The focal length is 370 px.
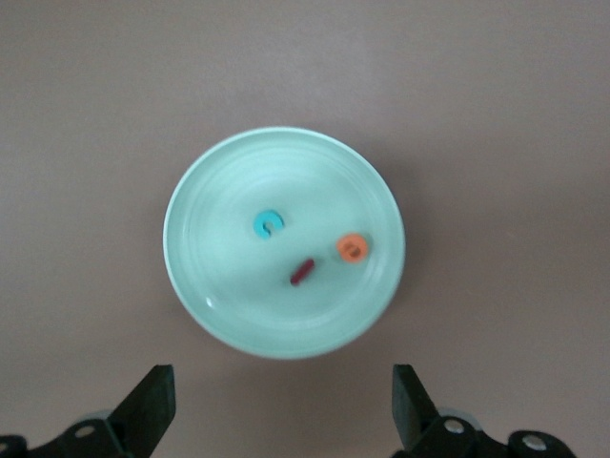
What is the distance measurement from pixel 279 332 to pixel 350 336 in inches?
2.50

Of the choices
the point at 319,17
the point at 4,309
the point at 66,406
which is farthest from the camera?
the point at 66,406

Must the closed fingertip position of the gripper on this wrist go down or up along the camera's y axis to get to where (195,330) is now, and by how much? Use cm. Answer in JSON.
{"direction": "down", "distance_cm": 3.0}

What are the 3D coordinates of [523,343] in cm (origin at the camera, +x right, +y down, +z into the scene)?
(20.6, 10.5, 35.0)

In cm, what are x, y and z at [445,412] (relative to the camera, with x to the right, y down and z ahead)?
(13.8, 17.9, 36.6)

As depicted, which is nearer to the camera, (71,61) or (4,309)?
(71,61)

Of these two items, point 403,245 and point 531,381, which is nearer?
point 403,245

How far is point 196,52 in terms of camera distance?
287 mm

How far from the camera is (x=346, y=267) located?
0.33 m

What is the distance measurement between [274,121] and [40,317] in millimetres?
286

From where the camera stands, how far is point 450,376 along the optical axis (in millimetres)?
360

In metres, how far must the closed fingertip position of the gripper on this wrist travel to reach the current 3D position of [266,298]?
0.17

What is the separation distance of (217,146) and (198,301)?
134 millimetres

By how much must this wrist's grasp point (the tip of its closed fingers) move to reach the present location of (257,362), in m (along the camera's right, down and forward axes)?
(-0.038, 0.062, 0.193)

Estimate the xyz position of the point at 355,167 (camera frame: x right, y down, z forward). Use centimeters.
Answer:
(3.8, -5.2, 29.2)

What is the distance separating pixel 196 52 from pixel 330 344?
10.45 inches

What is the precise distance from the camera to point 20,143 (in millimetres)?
305

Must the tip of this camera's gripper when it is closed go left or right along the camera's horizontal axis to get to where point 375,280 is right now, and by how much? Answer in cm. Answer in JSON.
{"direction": "right", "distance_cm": 6.8}

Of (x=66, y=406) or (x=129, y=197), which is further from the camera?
(x=66, y=406)

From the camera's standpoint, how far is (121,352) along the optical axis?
0.35 meters

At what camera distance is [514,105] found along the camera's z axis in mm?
295

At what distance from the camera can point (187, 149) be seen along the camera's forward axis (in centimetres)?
30.6

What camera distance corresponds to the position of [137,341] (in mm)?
352

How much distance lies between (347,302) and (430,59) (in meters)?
0.21

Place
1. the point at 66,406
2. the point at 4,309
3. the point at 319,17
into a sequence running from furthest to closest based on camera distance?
the point at 66,406 > the point at 4,309 > the point at 319,17

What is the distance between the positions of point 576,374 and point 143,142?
0.46 m

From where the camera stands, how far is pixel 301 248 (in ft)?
1.06
